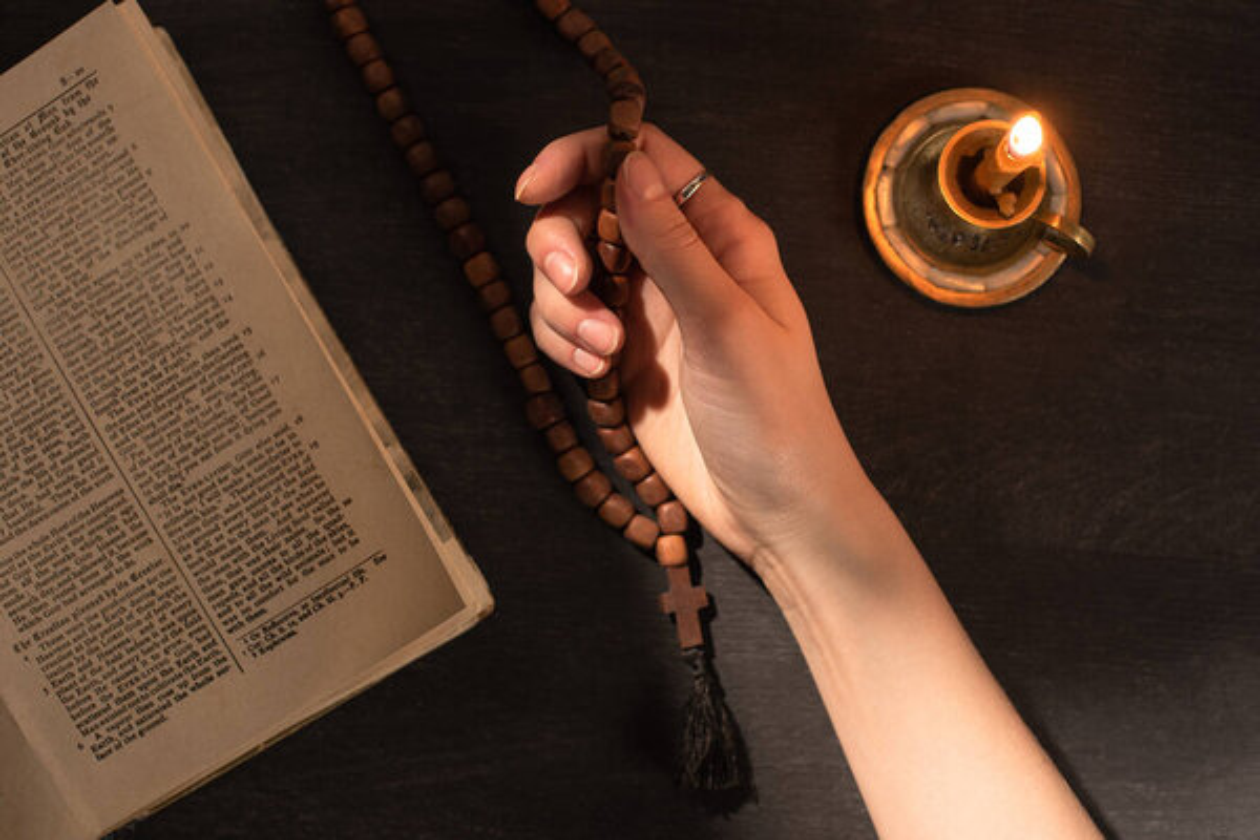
(1) Find the depth of the surface at column 899, row 652. Give it in inches. Digits only.
Solution: 16.7
(2) what is distance of the black tassel to the camera
Give it in inches. Digits only.
Solution: 17.4
(3) Tell me if the brass candle holder is beyond 41 in from the camera. Yes or no?
Solution: No
